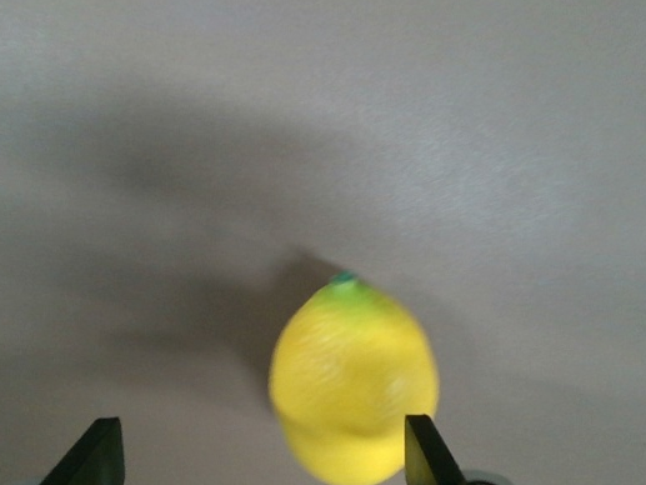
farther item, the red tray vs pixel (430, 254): Red tray not visible
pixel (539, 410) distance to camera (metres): 0.226
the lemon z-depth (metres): 0.165
